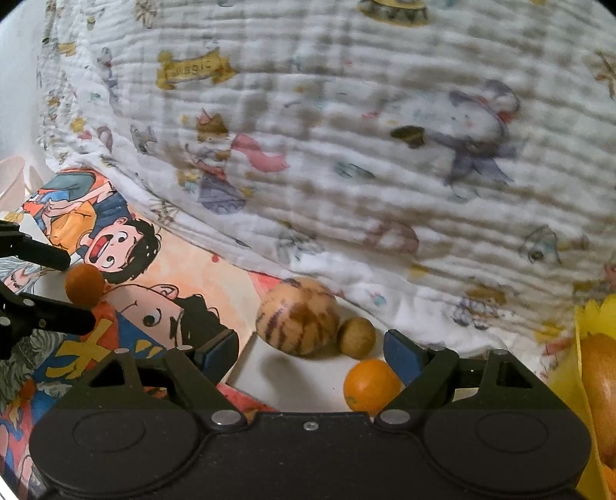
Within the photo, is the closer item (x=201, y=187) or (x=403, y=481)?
(x=403, y=481)

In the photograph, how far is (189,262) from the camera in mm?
225

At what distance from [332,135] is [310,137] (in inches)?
0.51

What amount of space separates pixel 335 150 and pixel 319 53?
59mm

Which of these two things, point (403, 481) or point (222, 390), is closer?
point (403, 481)

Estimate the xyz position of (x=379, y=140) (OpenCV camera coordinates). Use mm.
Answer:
(37, -69, 146)

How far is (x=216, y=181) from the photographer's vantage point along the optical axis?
7.78 inches

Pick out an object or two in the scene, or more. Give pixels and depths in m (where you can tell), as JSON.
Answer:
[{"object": "striped tan melon", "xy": [297, 316], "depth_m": 0.164}, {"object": "small orange fruit", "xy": [370, 385], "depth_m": 0.150}, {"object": "small brown fruit", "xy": [356, 337], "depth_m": 0.182}, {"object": "yellow container", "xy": [597, 385]}]

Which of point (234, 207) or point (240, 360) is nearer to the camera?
point (240, 360)

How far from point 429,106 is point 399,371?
13.1cm

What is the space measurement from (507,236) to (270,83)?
0.169m

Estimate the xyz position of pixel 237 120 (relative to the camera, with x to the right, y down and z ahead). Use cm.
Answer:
(-4.8, -9.4, 16.5)

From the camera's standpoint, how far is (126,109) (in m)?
0.192

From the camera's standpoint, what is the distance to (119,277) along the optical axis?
19.9 cm

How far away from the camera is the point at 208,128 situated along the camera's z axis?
0.570 feet

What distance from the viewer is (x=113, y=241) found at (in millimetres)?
223

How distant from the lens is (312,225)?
19.8cm

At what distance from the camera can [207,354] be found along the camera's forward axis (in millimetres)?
99
